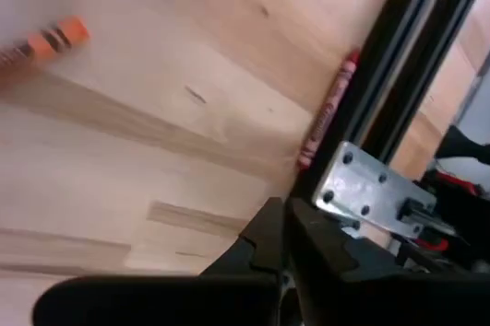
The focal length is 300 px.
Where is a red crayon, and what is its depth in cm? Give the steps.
Position in the image: (349, 65)
Opposite edges: (300, 168), (356, 50)
Apparent size = sqrt((356 - 300)^2 + (168 - 50)^2) = 131 px
Physical size ≈ 9.2 cm
Depth = focal length * physical size / apparent size = 300 * 9.2 / 131 = 21.1 cm
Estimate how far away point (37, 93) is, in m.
0.12
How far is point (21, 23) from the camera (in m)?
0.11
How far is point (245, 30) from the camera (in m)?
0.16
